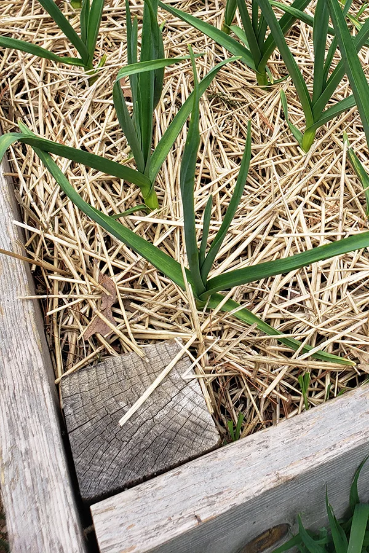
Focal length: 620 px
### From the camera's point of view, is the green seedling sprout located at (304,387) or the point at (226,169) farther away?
point at (226,169)

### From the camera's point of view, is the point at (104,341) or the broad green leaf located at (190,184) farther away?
point at (104,341)

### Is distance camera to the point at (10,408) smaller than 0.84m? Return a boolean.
true

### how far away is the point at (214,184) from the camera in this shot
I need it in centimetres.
53.1

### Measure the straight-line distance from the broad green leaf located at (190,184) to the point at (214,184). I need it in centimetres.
14.2

